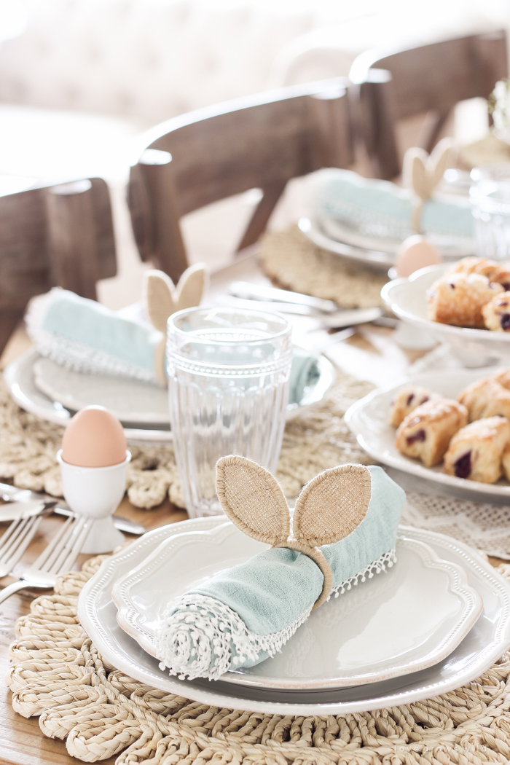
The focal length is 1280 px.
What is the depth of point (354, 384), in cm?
113.7
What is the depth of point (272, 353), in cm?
88.7
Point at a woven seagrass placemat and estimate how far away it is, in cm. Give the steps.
Location: (318, 272)
Edges: (261, 247), (381, 299)
Size in pixels = √((381 - 261)² + (299 - 247)²) = 131 px
Actual size ≈ 14.3 cm
Depth = focal length · actual size / size in pixels = 1280 · 14.3 / 131 = 139.7 cm
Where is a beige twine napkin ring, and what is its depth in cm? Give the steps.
Location: (311, 508)
Edges: (216, 490), (360, 522)
Size in pixels = √((360 - 216)² + (522 - 490)²) = 148 px
Actual size ≈ 8.6 cm
Depth = focal length · actual size / size in pixels = 1280 · 8.6 / 148 = 74.4 cm
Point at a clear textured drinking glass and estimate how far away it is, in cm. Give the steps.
Location: (225, 393)
Edges: (206, 514), (238, 310)
Size in pixels = √((238 - 206)² + (514 - 310)²) = 206 px
Actual size ≈ 14.6 cm
Depth = focal length · actual size / size in pixels = 1280 · 14.6 / 206 = 90.7 cm
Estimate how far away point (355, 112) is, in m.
1.794
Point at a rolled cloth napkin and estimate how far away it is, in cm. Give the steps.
Location: (118, 342)
Edges: (26, 319), (315, 381)
Size in pixels = √((315 - 26)² + (381 - 319)²) = 296 px
Actual size ≈ 25.2 cm
Depth = focal length · actual size / size in pixels = 1280 · 25.2 / 296 = 109.0 cm
